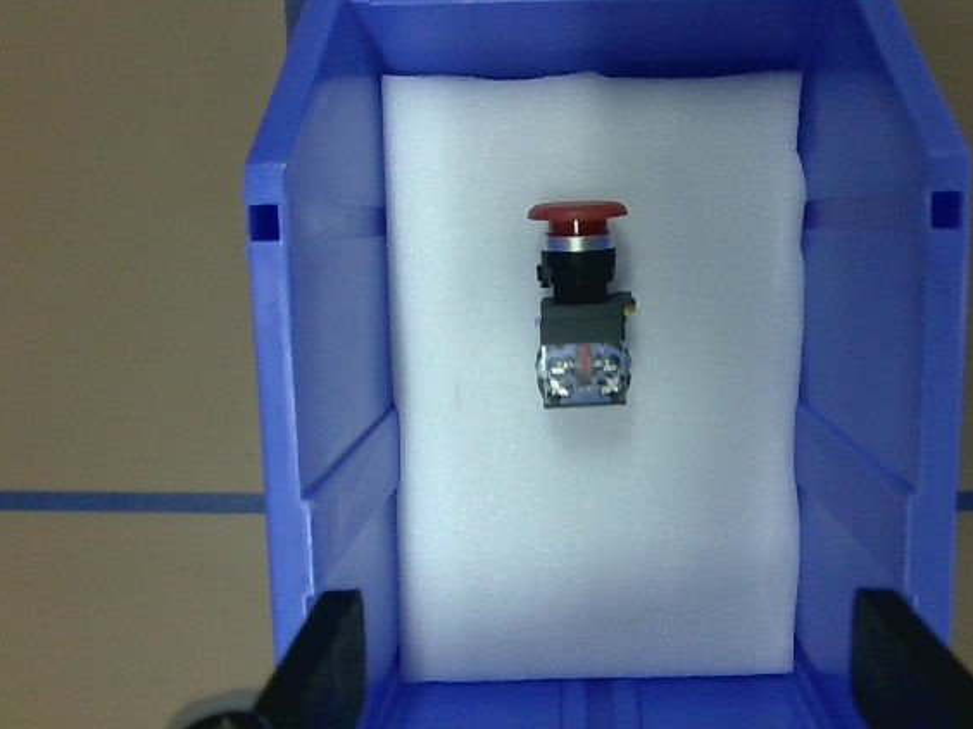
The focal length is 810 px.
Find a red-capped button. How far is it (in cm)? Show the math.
Position in the image: (570, 216)
Opposite edges: (532, 220), (620, 217)
Apparent size = √((620 - 532)² + (220 - 217)²) = 88 px
Physical size ≈ 3.5 cm
Depth = focal length · physical size / apparent size = 810 · 3.5 / 88 = 32.2 cm
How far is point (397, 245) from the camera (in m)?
0.332
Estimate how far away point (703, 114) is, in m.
0.325
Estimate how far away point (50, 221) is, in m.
0.353
